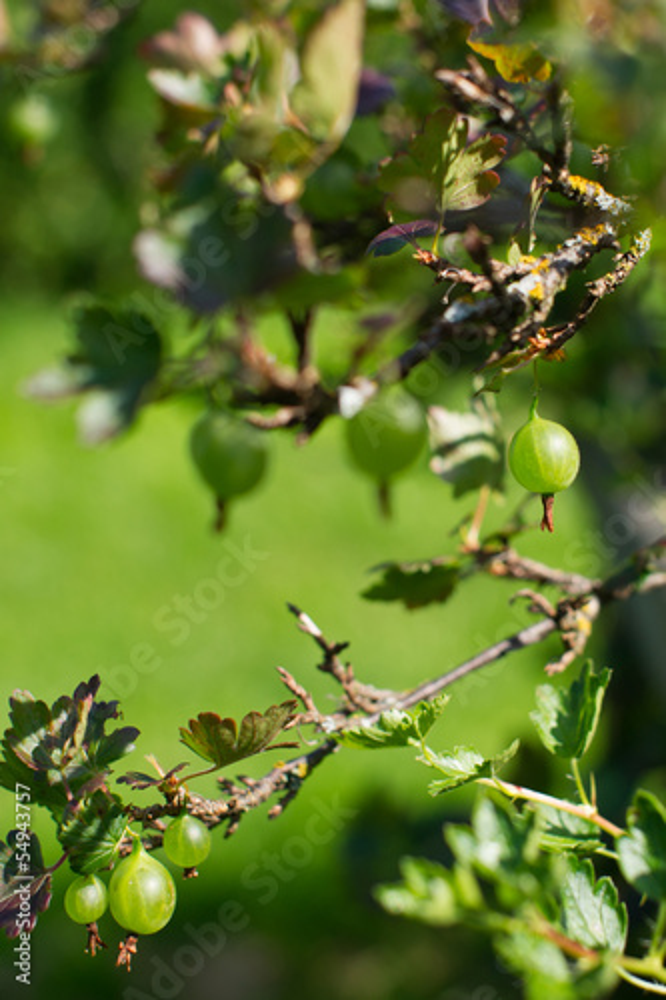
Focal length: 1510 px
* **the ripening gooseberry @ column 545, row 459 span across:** 1.5 centimeters
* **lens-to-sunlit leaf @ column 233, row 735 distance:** 30.3 centimeters
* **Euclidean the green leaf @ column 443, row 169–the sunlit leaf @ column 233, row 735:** 12.5 centimeters
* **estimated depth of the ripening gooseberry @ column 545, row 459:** 31.2 centimeters
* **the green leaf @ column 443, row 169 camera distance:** 31.6 centimeters
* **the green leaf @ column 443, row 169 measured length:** 2.7 centimeters
